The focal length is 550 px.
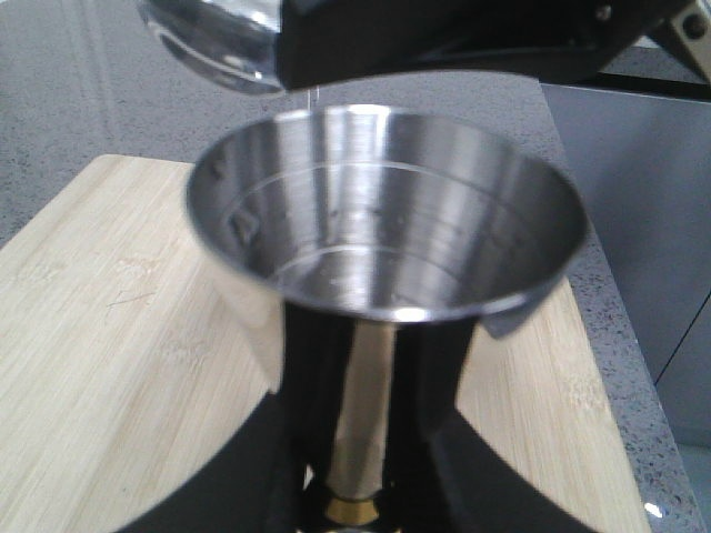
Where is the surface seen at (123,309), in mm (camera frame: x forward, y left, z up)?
(238, 100, -28)

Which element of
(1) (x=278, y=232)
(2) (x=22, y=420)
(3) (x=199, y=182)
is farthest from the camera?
(2) (x=22, y=420)

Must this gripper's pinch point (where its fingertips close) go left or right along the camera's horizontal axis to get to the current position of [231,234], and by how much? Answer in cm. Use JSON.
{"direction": "left", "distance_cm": 2.5}

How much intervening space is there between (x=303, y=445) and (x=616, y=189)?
815 millimetres

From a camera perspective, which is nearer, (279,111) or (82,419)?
(82,419)

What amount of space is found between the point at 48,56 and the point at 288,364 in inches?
21.88

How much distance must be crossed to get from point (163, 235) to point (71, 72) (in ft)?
0.978

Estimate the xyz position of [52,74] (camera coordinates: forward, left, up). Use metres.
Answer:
(0.482, 0.265, 0.148)

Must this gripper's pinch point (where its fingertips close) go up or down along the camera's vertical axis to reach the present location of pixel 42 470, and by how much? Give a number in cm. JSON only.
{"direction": "down", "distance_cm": 4.0}

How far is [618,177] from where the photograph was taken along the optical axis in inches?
30.74

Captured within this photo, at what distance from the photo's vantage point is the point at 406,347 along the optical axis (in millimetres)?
69

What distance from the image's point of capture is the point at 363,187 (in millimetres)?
132

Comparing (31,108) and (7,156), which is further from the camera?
(31,108)

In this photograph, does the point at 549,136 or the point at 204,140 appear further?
the point at 549,136

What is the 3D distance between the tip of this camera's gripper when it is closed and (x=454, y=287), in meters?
0.040

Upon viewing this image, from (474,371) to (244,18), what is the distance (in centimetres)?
17.4

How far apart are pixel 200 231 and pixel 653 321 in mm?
975

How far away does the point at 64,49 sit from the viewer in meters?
0.534

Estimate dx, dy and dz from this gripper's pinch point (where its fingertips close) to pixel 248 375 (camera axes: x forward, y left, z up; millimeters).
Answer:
(98, 42, -18)

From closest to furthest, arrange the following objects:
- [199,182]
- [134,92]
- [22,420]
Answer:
[199,182]
[22,420]
[134,92]

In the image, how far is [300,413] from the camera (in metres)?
0.080

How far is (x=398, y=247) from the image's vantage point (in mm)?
140

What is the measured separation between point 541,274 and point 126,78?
0.469 meters

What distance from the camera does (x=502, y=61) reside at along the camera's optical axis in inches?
4.12

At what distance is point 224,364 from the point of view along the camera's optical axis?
0.716 ft

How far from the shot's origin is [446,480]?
0.235ft

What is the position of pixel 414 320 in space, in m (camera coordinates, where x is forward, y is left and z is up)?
(0.067, -0.007, -0.009)
